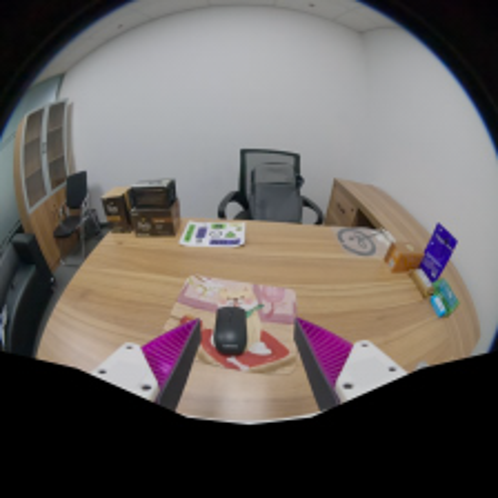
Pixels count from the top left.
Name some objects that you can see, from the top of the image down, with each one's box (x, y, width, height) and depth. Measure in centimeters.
- black office chair: [218, 149, 104, 76]; 125.2 cm
- black box: [129, 178, 47, 31]; 50.7 cm
- brown cardboard box: [102, 187, 29, 46]; 51.2 cm
- brown cardboard box: [131, 200, 49, 36]; 54.5 cm
- orange box: [385, 242, 40, 31]; 46.6 cm
- black computer mouse: [213, 307, 34, 49]; 31.1 cm

